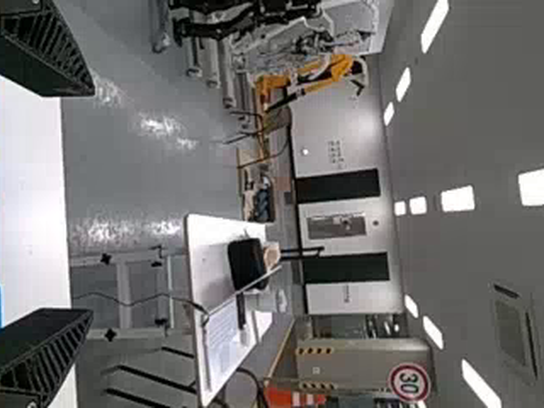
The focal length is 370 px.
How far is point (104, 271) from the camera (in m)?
1.87
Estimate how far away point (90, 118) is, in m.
1.94
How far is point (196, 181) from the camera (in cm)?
333.5
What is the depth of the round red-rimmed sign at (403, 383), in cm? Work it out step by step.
True size: about 43.9 cm
Edge pixels: (390, 383), (429, 383)
Size in the image = 429 - 390 = 39 px
Distance = focal length * true size / size in the image = 370 * 43.9 / 39 = 416.5 cm
